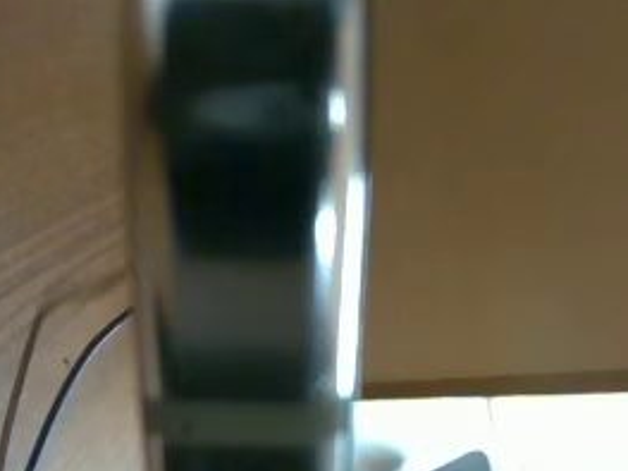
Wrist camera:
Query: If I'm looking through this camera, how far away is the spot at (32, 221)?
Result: Around 0.349 m.
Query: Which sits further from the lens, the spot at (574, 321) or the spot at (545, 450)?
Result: The spot at (545, 450).
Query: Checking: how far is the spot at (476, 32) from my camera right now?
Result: Around 0.783 m.
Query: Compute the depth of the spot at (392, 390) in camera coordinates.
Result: Around 1.031 m.
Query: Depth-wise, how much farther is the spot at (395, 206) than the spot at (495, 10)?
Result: Around 0.122 m.
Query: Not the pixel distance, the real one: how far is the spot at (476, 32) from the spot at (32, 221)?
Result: Around 0.556 m.
